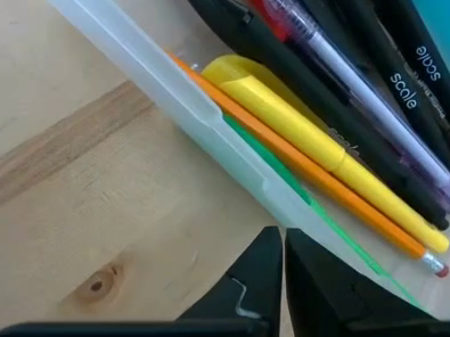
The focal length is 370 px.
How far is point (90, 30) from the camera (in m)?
0.129
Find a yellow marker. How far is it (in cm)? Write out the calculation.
Pixel: (225, 73)
Opposite edges: (320, 166), (337, 143)
Apparent size = sqrt((337 - 320)**2 + (166 - 143)**2) = 29 px
Actual size ~ 1.2 cm
Depth = focal length * actual size / apparent size = 370 * 1.2 / 29 = 15.3 cm
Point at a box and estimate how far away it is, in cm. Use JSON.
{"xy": [125, 6], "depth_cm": 13.9}
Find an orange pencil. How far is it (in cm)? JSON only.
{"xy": [297, 162], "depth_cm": 15.0}
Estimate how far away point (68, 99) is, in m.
0.124
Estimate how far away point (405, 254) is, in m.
0.179
